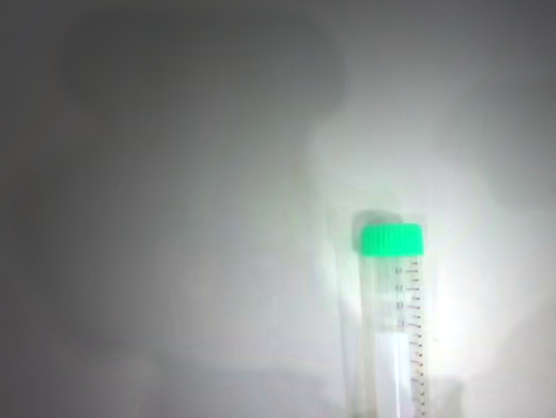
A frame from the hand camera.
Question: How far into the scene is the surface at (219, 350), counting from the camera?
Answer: About 21.0 cm.

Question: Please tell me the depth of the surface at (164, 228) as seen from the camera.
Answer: About 21.0 cm.

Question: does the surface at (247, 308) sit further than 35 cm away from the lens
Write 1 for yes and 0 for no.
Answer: 0

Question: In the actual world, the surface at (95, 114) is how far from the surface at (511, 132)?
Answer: About 17.5 cm.

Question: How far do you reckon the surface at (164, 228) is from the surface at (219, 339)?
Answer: About 5.0 cm.

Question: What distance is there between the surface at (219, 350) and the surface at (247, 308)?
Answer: About 2.0 cm.

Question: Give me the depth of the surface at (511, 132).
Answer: About 23.2 cm.

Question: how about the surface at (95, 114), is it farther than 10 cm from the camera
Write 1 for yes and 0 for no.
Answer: 1

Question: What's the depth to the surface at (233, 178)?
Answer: About 21.5 cm.

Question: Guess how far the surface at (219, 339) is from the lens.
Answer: About 21.1 cm.

